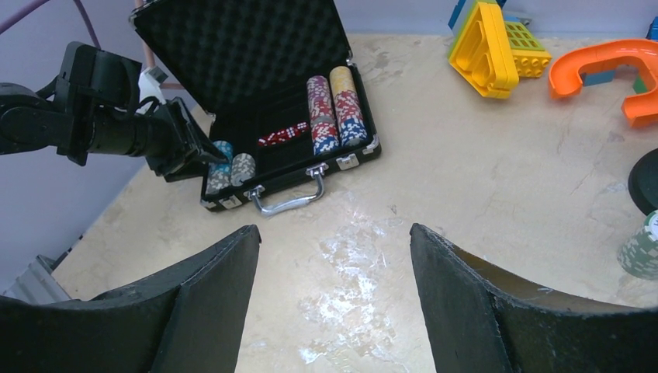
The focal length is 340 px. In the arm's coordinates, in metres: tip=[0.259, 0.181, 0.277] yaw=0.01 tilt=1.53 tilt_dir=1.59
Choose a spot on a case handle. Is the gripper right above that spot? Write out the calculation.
Case handle: pixel (316, 171)
Spot straight below the gripper: below the picture
Gap right in the picture ≈ -0.101 m
Gap up in the picture ≈ 0.263 m
Picture right, in the arm's axes = (cos(yaw), sin(yaw)) = (cos(0.01), sin(0.01)) = (1.000, 0.010)
Picture up, in the arm's axes = (-sin(yaw), cos(yaw)) = (-0.010, 1.000)
Move = gap right × picture right + gap up × picture up = -0.101 × (1.000, 0.010) + 0.263 × (-0.010, 1.000) = (-0.104, 0.262) m
Goal = tip + move = (0.259, 0.181) + (-0.104, 0.262) = (0.155, 0.443) m
Length of the move = √((-0.104)² + 0.262²) = 0.282 m
Lined up (within 0.02 m)? 0.282 ≥ 0.02, so no
